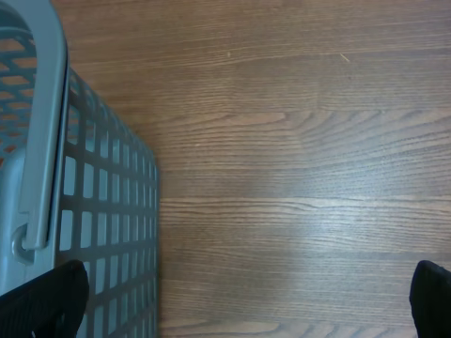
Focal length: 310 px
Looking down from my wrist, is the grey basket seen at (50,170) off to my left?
Yep.
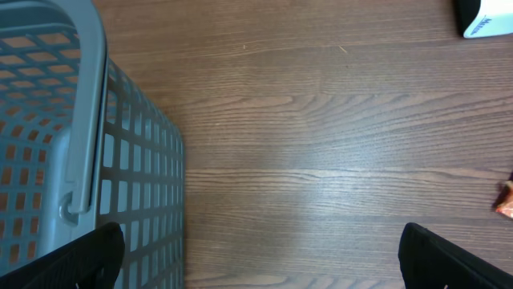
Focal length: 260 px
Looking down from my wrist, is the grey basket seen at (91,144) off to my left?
Yep.
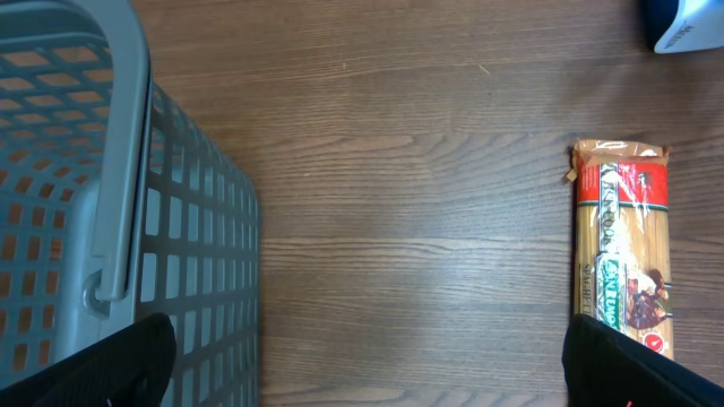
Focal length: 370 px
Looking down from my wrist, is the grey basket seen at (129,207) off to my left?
Yep.
